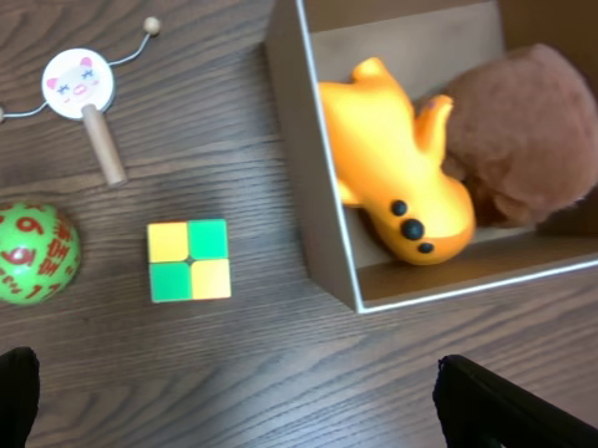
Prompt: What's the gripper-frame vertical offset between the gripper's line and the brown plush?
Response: 2.1 cm up

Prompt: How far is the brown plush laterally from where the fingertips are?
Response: 16.4 cm right

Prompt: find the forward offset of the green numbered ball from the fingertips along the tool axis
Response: 13.1 cm

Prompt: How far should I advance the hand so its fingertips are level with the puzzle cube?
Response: 15.0 cm

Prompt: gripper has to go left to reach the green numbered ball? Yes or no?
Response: Yes

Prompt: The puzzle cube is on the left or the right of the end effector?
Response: Left

